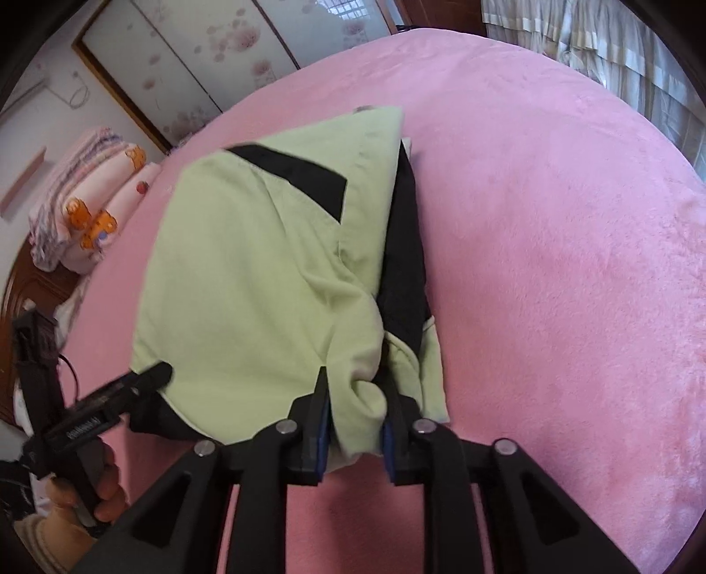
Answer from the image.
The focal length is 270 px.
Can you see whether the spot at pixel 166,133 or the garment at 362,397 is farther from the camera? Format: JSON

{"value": "spot at pixel 166,133"}

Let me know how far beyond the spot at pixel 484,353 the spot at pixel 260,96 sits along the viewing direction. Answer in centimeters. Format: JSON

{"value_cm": 71.0}

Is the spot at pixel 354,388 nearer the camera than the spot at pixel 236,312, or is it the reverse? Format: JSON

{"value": "spot at pixel 354,388"}

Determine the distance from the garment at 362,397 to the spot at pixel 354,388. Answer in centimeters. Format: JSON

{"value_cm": 0.5}

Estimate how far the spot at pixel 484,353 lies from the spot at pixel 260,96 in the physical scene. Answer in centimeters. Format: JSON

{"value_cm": 122.4}

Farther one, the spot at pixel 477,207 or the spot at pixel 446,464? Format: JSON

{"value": "spot at pixel 477,207"}

